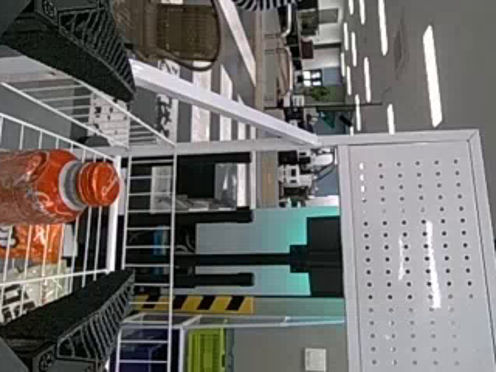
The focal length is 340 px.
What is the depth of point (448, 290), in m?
0.424
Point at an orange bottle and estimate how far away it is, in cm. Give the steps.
Pixel: (45, 186)
Edge pixels: (52, 151), (54, 223)
Span in the image = √((54 − 52)² + (223 − 151)²) = 72 px
True span ≈ 5.9 cm
Distance from the camera = focal length × true span ÷ span in the image = 340 × 5.9 ÷ 72 = 27.9 cm
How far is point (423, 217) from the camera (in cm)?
44.2
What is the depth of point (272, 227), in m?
2.277
